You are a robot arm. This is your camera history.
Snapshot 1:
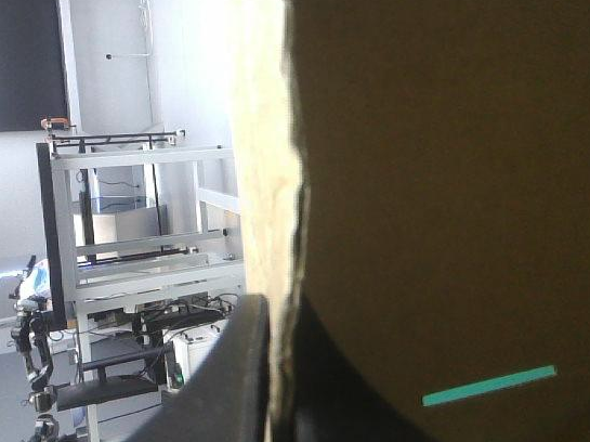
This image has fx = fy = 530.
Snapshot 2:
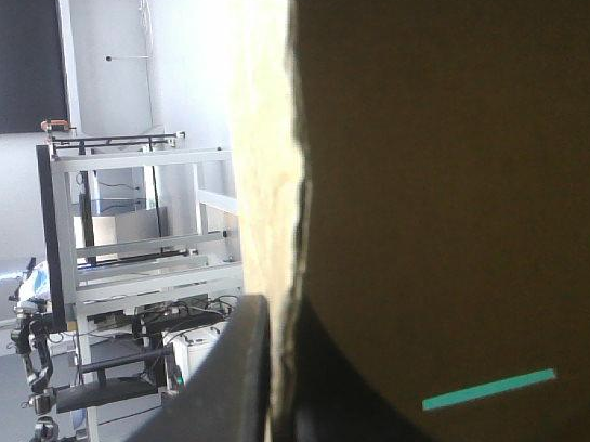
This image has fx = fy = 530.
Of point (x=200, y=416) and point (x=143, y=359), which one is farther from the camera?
Of point (x=143, y=359) and point (x=200, y=416), the one sitting further away is point (x=143, y=359).
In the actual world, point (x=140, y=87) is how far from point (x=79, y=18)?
Measured in 3D, the distance from point (x=140, y=87) to point (x=79, y=18) is 75 cm.
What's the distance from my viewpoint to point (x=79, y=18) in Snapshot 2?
In camera coordinates, point (x=79, y=18) in Snapshot 2 has a depth of 452 cm.
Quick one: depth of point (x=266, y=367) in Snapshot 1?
Point (x=266, y=367) in Snapshot 1 lies at roughly 10 cm from the camera.
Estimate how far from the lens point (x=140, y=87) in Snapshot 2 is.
The camera is separated from point (x=140, y=87) in Snapshot 2 by 477 cm.
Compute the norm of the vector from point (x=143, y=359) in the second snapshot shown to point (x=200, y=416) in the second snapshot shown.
distance from point (x=143, y=359) in the second snapshot shown to point (x=200, y=416) in the second snapshot shown is roughly 277 cm
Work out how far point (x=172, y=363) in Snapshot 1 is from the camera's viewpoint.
Seen from the camera, point (x=172, y=363) in Snapshot 1 lies at a depth of 251 cm.
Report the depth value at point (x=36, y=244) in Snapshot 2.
The depth at point (x=36, y=244) in Snapshot 2 is 393 cm.
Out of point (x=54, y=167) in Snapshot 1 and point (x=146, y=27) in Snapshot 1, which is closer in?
The nearer to the camera, of point (x=54, y=167) in Snapshot 1 and point (x=146, y=27) in Snapshot 1, is point (x=54, y=167) in Snapshot 1.
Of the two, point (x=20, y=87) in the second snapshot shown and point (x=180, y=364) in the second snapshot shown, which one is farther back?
For point (x=20, y=87) in the second snapshot shown versus point (x=180, y=364) in the second snapshot shown, the deeper object is point (x=20, y=87) in the second snapshot shown.
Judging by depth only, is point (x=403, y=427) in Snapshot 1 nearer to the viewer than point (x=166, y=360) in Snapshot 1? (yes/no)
yes
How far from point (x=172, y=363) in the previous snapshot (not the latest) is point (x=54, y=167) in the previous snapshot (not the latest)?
Measured point to point, point (x=54, y=167) in the previous snapshot (not the latest) and point (x=172, y=363) in the previous snapshot (not the latest) are 104 cm apart.
